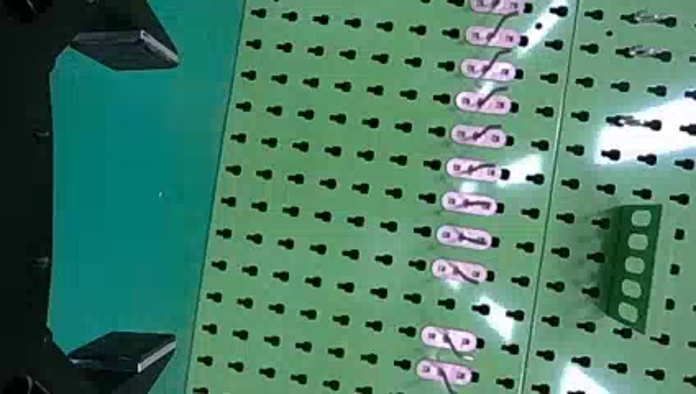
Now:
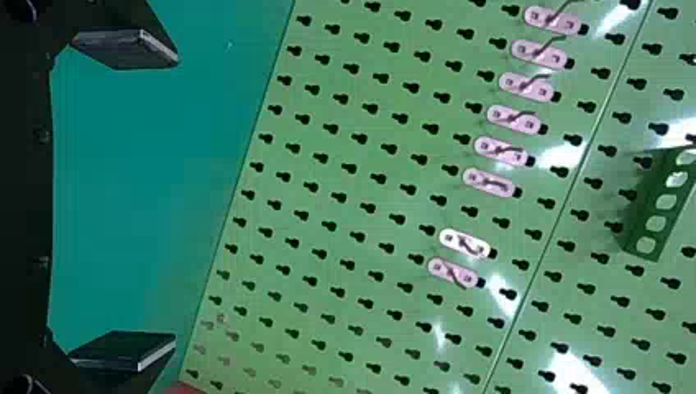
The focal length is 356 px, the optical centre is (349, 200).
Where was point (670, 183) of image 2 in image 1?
[632, 244]
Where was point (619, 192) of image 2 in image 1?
[587, 255]
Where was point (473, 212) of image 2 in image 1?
[450, 303]
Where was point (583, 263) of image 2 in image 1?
[571, 336]
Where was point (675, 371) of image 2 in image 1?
out of view
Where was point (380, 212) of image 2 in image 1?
[354, 322]
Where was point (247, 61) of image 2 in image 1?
[183, 199]
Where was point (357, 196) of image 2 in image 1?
[327, 309]
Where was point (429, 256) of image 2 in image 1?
[416, 360]
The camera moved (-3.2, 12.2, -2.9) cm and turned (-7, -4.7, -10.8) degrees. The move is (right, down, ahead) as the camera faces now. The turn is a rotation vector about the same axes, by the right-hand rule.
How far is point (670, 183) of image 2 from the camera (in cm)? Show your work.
In image 1: (632, 244)
Lens distortion: small
Corrected for the turn = (632, 244) rotated by (7, 4.7, 10.8) degrees = (667, 260)
Disparity in y = 260 - 183 = 77 px
Pixels from centre = 260 - 200 = 60 px
Depth = (focal length * move down - pixels from centre * move ahead) / disparity = (356 * 12.2 - 60 * (-2.9)) / 77 = (4343.2 - (-174)) / 77 = 4517.2 / 77 = 58.7 cm
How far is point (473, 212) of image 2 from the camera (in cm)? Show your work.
In image 1: (450, 303)
Lens distortion: small
Corrected for the turn = (450, 303) rotated by (7, 4.7, 10.8) degrees = (461, 279)
Disparity in y = 279 - 212 = 67 px
Pixels from centre = 279 - 200 = 79 px
Depth = (focal length * move down - pixels from centre * move ahead) / disparity = (356 * 12.2 - 79 * (-2.9)) / 67 = (4343.2 - (-229.1)) / 67 = 4572.3 / 67 = 68.2 cm
